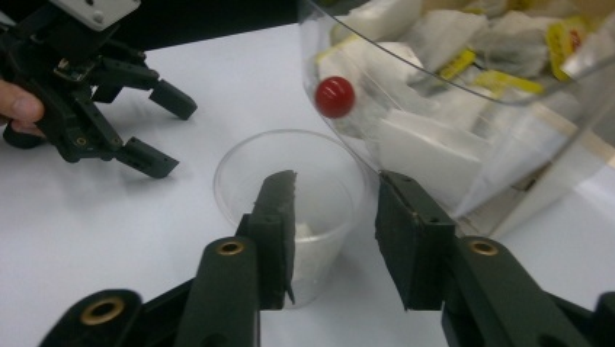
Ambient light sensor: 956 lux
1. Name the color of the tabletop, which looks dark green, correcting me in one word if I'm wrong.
White
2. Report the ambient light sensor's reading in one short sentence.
The ambient light sensor reads 956 lux.
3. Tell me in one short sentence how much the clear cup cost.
The photo can't show what the cup cost.
4. As seen in the photo, which lies farther from the camera: the spot at (19, 202) or the red knob located at (335, 98)?
spot at (19, 202)
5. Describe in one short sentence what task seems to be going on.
A gripper seems to be about to grasp or move a clear plastic cup on a white table.
